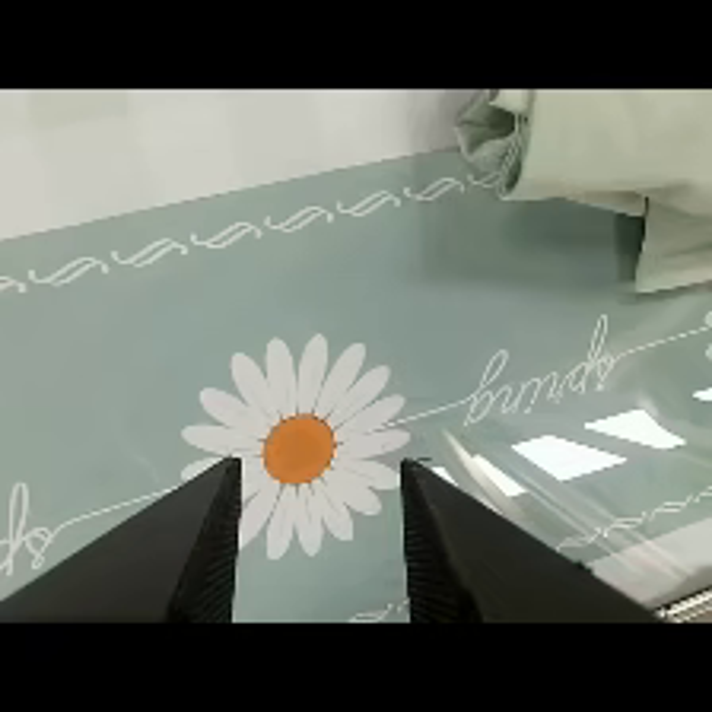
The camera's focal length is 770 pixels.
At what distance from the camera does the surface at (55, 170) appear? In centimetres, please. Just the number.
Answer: 31.4
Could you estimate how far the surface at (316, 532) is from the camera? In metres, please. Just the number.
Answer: 0.404
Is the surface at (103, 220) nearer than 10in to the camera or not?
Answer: No
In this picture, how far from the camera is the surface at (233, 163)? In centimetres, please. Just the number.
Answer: 33.8
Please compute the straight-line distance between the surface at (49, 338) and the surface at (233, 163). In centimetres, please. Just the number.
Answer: 11.1
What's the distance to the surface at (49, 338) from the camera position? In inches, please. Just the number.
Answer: 13.1
